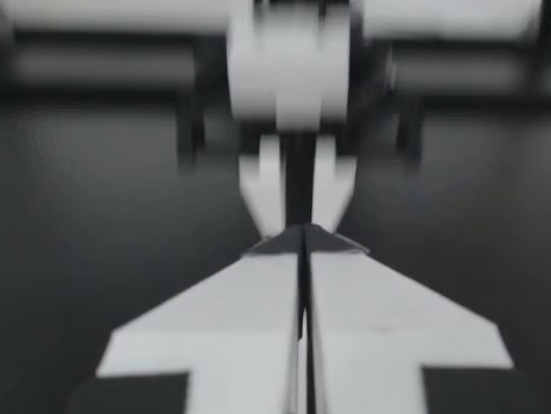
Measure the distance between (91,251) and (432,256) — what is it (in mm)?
274

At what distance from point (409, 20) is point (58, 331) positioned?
23.47 inches

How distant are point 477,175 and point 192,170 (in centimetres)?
26.5

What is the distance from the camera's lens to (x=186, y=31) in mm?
837

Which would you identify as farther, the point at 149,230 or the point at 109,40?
the point at 109,40

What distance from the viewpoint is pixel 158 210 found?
580 mm

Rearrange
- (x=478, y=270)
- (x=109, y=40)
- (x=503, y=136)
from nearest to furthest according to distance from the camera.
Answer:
(x=478, y=270)
(x=503, y=136)
(x=109, y=40)

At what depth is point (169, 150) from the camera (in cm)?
64.6

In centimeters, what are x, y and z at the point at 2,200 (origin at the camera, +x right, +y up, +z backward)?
(-23.9, 0.5, -59.4)

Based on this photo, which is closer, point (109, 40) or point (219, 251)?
point (219, 251)

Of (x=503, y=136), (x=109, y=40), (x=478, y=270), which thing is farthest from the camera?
(x=109, y=40)

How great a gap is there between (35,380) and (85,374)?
0.106 ft

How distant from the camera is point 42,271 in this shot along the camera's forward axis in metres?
0.527

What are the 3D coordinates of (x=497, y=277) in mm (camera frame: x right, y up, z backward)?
(172, -55, -506)

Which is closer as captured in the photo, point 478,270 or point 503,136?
point 478,270

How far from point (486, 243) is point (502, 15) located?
462mm

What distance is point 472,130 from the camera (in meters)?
0.660

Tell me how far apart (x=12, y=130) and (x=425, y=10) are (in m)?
0.544

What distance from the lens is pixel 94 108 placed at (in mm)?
708

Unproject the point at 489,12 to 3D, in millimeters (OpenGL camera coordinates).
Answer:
(287, 261, -875)

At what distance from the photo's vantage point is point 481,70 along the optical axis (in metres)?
0.751

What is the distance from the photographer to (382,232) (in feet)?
1.798

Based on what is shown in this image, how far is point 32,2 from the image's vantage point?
0.902 meters
